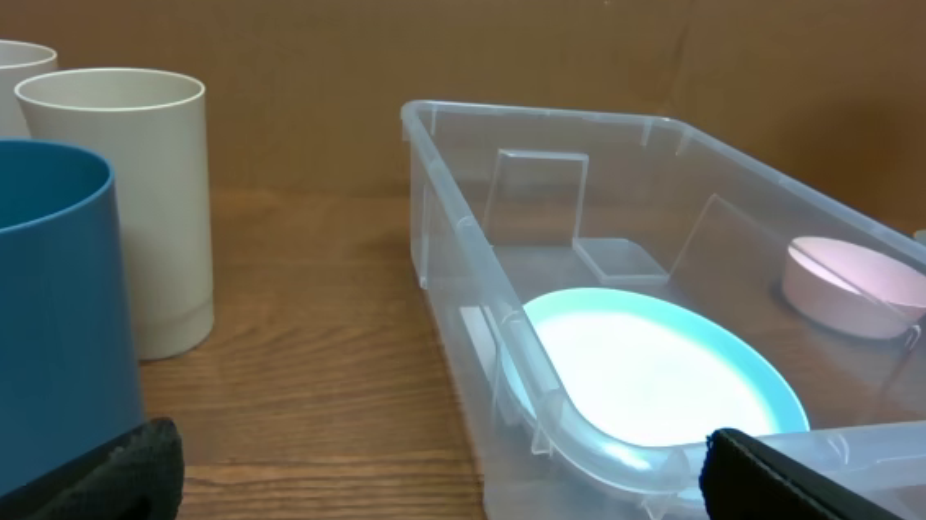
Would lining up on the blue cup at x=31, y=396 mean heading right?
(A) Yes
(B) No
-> (B)
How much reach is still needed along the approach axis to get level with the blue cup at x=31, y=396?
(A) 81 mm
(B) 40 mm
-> (A)
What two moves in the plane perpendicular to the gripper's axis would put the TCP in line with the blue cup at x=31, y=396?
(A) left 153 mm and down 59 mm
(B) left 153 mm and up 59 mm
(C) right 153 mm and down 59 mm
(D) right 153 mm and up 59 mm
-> (A)
